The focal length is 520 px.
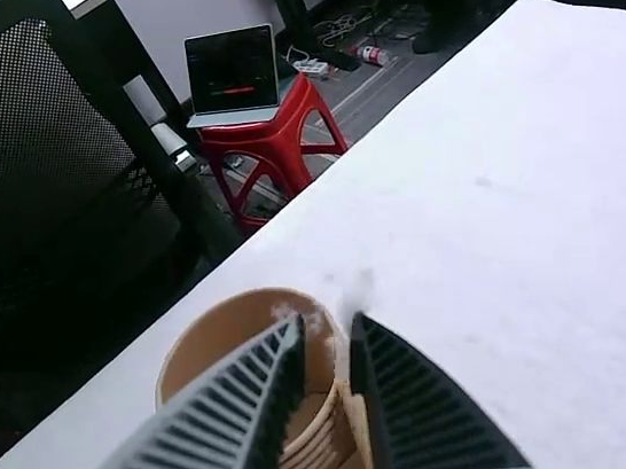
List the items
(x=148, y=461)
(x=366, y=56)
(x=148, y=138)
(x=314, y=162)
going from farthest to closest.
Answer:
(x=366, y=56) → (x=314, y=162) → (x=148, y=138) → (x=148, y=461)

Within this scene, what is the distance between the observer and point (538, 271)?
1.282ft

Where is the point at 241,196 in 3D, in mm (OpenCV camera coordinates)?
(-209, -111, 1521)

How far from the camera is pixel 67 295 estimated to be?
2.475ft

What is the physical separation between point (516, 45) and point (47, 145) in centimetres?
57.1

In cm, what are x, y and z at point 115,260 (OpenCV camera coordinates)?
(-29.5, 3.9, 78.9)

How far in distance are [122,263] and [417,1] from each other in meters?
2.00

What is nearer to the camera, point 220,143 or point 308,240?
point 308,240

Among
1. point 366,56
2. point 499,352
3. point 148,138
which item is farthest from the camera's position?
point 366,56

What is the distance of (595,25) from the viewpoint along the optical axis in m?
0.57

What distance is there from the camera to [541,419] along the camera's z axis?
0.32 meters

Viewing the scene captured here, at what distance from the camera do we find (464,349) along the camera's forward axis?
37.0 centimetres

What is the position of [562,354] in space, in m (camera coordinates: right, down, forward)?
(0.167, 0.081, 0.342)

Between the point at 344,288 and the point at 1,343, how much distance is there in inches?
21.00

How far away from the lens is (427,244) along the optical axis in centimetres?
44.7

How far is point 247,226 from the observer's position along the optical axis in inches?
58.25

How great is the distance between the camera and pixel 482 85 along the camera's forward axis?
22.46 inches

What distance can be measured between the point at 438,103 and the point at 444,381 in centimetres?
51.6

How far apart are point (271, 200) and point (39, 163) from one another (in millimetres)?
1048

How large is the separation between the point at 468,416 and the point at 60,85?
0.65 meters

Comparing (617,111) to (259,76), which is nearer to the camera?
(617,111)

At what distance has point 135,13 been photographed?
1885 millimetres

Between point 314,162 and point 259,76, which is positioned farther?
point 314,162
